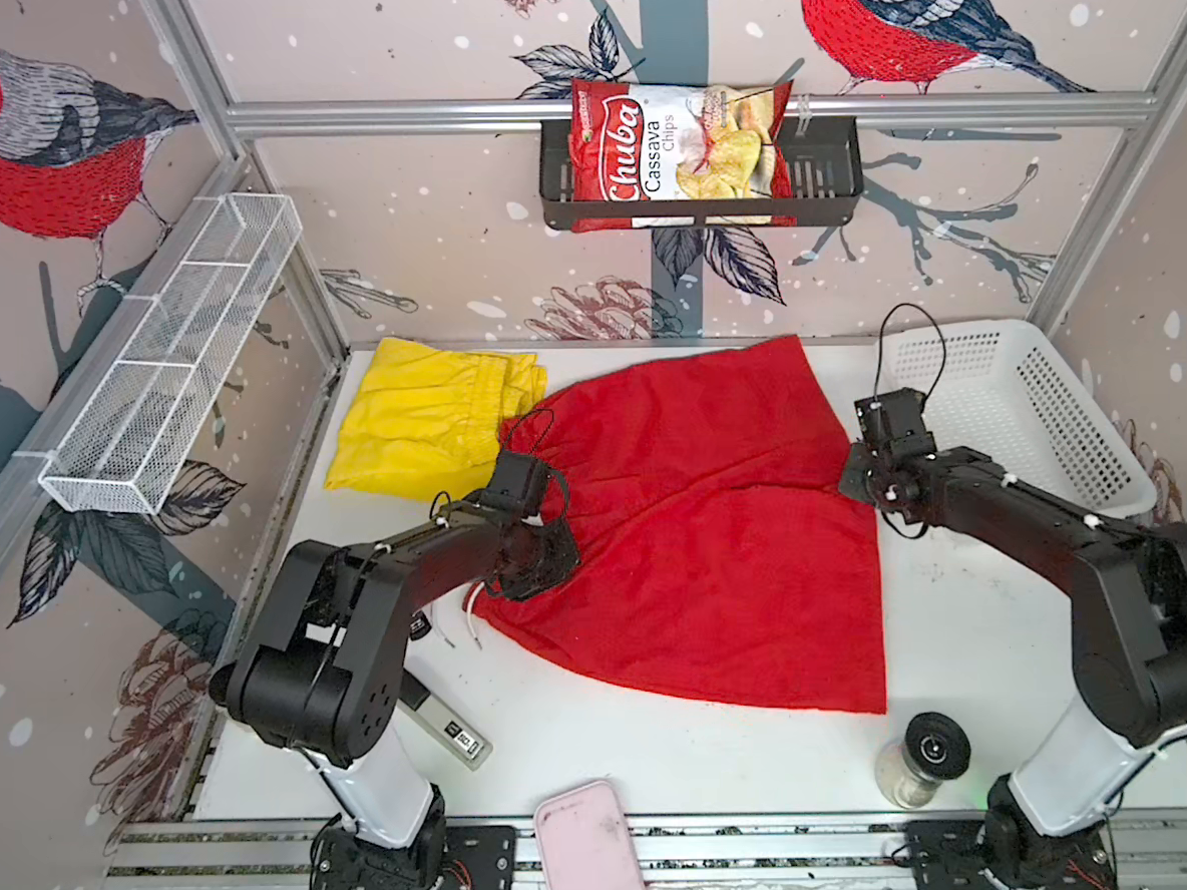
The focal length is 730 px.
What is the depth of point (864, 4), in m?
0.899
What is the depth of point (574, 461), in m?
1.056
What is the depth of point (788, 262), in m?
1.195
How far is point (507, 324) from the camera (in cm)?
127.7
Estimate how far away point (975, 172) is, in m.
1.061
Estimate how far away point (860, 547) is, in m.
0.938
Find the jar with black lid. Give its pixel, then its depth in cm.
(931, 750), 71.3 cm
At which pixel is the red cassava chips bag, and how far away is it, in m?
(649, 153), 0.914 m
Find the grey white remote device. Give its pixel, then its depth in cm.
(437, 720), 80.5 cm
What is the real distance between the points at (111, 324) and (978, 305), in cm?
122.7
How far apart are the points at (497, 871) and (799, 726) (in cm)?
36.1
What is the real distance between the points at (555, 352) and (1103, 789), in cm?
94.9
